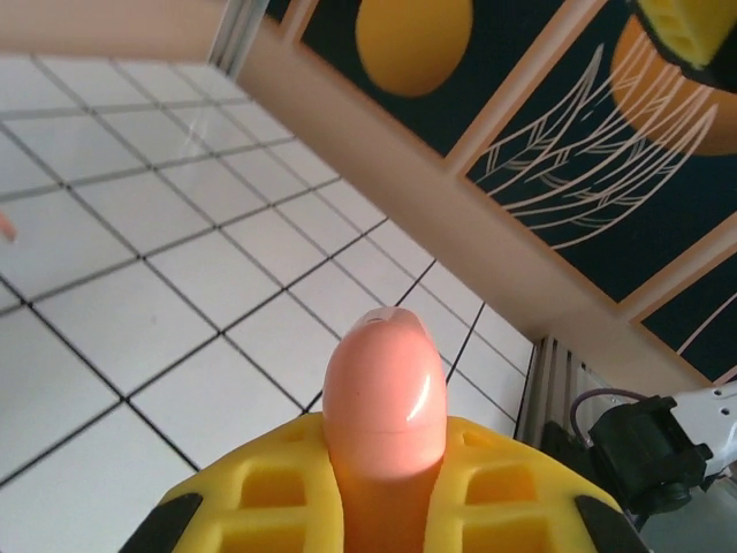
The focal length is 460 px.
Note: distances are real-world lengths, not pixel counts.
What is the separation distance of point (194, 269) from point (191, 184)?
132 millimetres

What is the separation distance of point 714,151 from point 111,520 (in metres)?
0.74

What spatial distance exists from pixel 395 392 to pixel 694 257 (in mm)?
721

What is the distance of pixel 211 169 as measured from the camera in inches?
21.76

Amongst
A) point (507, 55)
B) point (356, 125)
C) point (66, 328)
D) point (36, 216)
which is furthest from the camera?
point (356, 125)

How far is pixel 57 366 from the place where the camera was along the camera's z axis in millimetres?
305

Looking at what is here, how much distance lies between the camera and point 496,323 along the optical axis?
684mm

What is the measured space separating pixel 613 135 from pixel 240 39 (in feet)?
1.99

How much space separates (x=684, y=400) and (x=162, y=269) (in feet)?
1.59

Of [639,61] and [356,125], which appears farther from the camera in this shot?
[356,125]

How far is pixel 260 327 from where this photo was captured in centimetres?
42.7

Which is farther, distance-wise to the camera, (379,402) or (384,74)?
(384,74)

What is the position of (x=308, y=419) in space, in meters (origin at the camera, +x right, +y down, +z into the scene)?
(-0.011, 0.027, 0.086)

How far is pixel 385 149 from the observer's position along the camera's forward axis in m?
0.75

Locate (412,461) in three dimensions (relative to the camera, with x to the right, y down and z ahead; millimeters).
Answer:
(7, 28, 70)

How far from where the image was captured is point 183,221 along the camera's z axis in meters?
0.47

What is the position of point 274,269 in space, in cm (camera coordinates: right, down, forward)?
(-9.9, -1.1, 49.3)

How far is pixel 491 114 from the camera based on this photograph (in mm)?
671

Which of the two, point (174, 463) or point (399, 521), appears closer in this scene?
point (399, 521)

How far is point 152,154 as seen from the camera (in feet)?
1.68

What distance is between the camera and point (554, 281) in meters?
0.72

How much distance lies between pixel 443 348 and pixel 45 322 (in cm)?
41.0

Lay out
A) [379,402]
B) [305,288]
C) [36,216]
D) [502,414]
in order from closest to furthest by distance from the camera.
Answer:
[379,402]
[36,216]
[305,288]
[502,414]
